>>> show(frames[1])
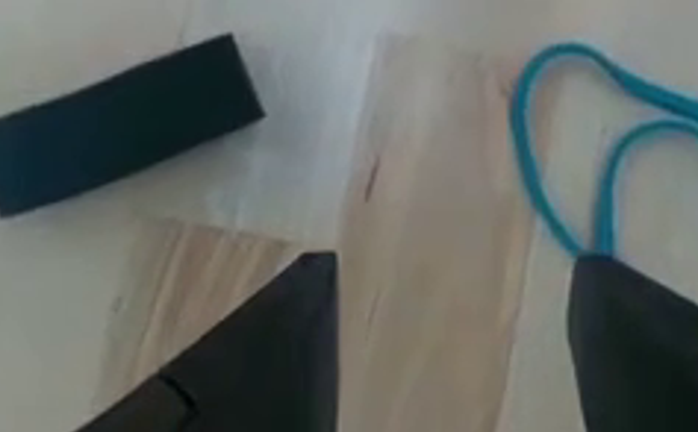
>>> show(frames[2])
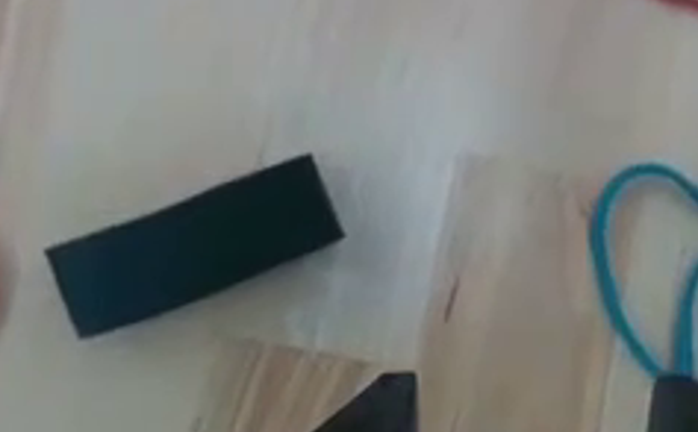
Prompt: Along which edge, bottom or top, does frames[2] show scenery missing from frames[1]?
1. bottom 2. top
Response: 2

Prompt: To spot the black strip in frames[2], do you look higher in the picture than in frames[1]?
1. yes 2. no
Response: 2

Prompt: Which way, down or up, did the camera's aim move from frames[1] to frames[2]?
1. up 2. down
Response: 1

